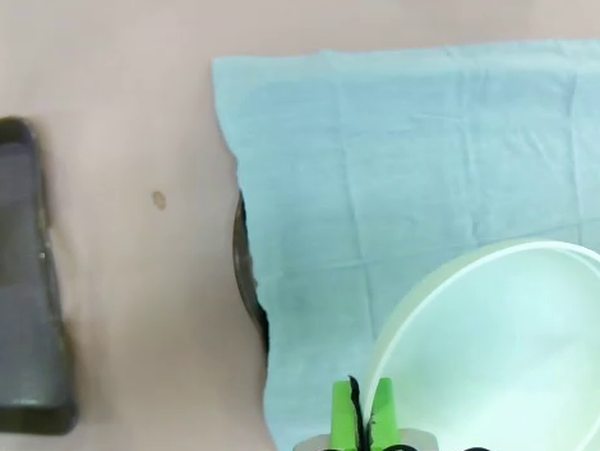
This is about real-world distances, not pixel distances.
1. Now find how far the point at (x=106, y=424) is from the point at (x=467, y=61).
Roughly 47.0 centimetres.
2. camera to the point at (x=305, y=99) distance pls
Roughly 37.8 centimetres.
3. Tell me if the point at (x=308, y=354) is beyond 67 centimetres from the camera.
No.
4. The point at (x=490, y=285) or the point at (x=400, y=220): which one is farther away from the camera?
The point at (x=400, y=220).
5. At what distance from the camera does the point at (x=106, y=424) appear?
Roughly 36.8 centimetres.
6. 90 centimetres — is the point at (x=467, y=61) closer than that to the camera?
Yes.
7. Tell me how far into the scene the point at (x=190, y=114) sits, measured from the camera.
Roughly 37.1 centimetres.
